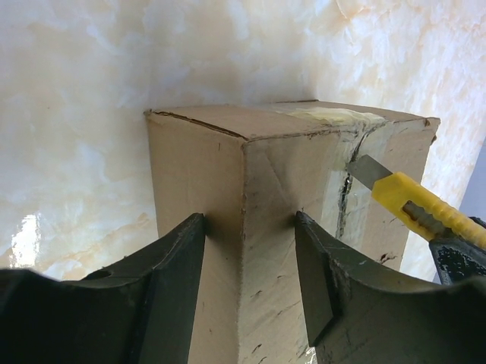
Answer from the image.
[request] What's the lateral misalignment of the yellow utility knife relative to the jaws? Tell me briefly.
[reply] About 3.2 inches to the right, I think.
